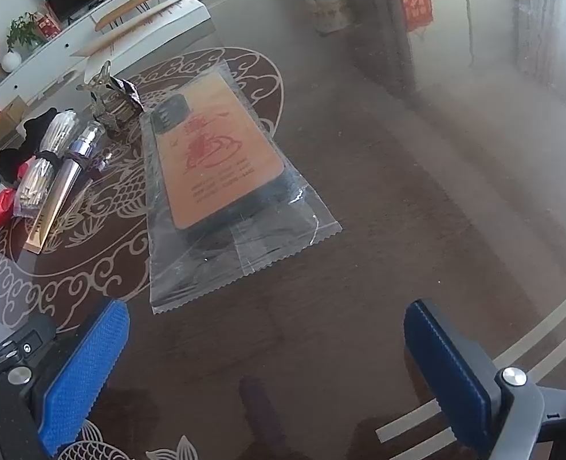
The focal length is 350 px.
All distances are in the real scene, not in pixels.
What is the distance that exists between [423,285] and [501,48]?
0.20 metres

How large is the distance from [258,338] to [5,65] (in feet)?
10.94

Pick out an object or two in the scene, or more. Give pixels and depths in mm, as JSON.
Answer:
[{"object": "bagged comb", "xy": [227, 176], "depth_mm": 202}]

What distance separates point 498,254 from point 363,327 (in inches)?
2.72

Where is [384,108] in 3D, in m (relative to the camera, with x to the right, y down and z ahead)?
(0.066, -0.077, 0.211)

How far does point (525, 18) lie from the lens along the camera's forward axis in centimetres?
22.0

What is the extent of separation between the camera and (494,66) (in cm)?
20.0

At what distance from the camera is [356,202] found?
178 mm

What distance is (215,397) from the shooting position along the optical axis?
14.4cm

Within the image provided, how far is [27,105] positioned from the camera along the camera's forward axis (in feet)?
7.57

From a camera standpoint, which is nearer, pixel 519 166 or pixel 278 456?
pixel 278 456

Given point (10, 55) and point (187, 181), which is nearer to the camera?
point (187, 181)

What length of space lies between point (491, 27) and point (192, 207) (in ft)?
0.92

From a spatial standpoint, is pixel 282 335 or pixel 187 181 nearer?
pixel 282 335

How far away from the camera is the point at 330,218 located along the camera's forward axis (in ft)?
0.56

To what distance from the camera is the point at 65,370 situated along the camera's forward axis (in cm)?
7.3

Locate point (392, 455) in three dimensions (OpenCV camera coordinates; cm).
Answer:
(4.2, 8.5, 10.8)

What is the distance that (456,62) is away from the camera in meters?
0.21
